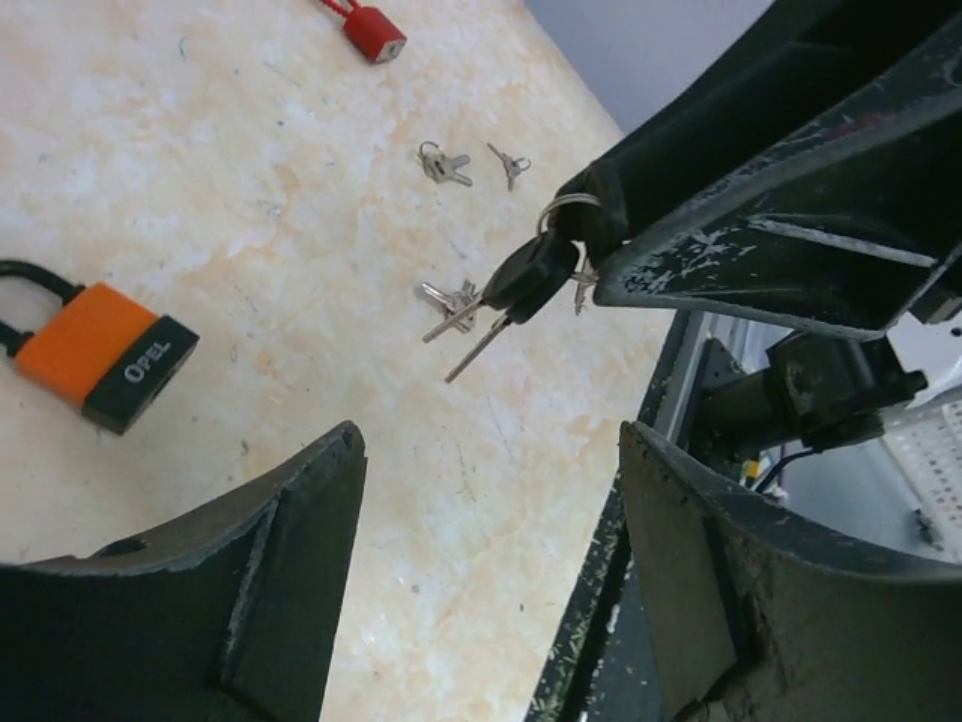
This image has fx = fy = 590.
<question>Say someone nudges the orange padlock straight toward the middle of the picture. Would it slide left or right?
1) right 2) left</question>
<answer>1</answer>
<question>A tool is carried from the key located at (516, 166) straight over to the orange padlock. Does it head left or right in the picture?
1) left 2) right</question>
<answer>1</answer>
